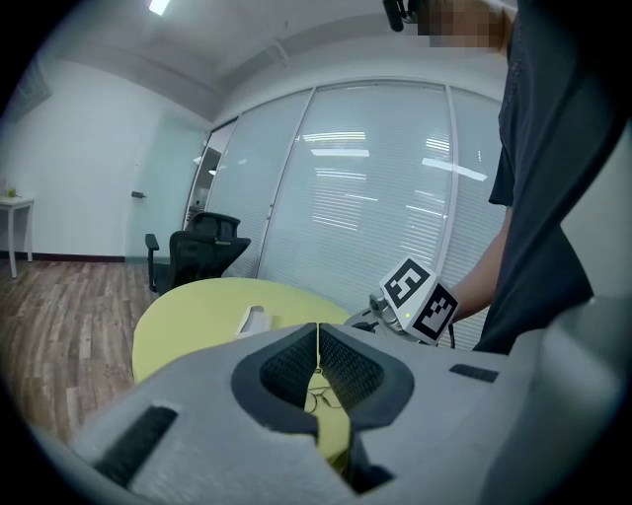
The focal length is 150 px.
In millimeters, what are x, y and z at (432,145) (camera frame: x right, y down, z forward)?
(673, -621, 631)

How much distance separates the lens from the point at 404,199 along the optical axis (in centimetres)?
70.8

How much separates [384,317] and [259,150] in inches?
62.47

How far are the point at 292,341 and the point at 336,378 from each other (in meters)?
0.041

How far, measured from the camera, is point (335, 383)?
79 millimetres

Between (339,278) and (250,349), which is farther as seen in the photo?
(339,278)

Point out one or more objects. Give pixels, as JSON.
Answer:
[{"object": "glasses", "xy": [324, 395]}]

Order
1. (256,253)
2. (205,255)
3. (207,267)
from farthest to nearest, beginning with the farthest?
(256,253) → (207,267) → (205,255)

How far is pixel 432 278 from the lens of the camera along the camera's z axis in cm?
12.7

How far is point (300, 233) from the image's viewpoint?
96.0 centimetres

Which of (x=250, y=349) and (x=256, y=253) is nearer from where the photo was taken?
(x=250, y=349)

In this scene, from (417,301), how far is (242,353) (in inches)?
6.03

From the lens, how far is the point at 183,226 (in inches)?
79.59

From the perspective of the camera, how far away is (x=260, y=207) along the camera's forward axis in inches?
44.24

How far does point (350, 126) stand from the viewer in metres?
0.840

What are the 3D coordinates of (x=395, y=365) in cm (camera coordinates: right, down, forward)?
(3.5, 5.1, 5.2)

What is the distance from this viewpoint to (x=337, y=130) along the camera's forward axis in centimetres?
87.9

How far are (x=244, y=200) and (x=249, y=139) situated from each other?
2.450ft
